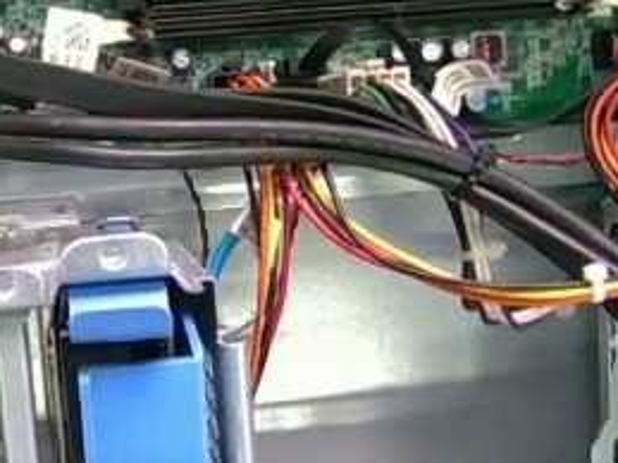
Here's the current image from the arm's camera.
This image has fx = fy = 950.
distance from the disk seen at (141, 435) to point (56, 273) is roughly 31 mm
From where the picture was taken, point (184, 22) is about 279 mm away.
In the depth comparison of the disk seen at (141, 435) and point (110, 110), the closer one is the disk seen at (141, 435).
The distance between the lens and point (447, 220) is 329 mm.
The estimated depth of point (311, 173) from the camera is 240 mm.
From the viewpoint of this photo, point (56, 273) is 146 mm away.
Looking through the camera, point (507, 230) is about 261 mm away.
